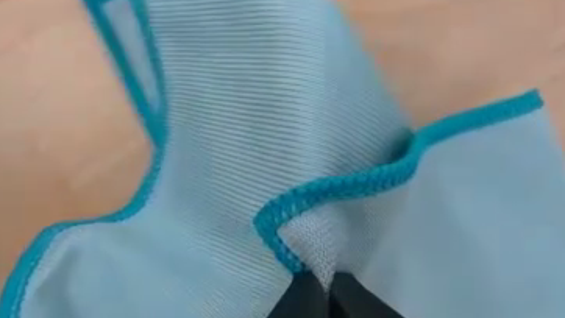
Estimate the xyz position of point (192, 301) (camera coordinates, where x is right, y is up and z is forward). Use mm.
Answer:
(-27, -43, 147)

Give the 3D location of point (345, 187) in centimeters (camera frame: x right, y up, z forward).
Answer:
(1.6, -0.8, 12.9)

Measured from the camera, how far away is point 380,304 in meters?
0.086

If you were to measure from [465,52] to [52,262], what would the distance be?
0.478 feet

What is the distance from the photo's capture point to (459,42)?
15.7cm

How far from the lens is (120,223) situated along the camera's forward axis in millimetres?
160

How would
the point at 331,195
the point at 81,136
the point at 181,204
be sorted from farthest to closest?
the point at 81,136 → the point at 181,204 → the point at 331,195

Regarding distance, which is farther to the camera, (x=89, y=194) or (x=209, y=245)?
(x=89, y=194)

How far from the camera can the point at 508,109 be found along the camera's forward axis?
0.150 m

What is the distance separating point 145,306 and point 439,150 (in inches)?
3.95

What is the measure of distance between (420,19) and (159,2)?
7.9cm

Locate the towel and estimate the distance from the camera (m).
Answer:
(509, 270), 0.143 m

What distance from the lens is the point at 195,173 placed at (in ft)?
0.490

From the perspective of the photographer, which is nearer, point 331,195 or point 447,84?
point 331,195

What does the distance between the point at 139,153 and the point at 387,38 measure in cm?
8.8

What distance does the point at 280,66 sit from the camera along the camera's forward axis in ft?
0.445

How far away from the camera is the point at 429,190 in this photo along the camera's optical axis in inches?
5.68

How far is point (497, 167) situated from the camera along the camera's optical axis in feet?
0.484
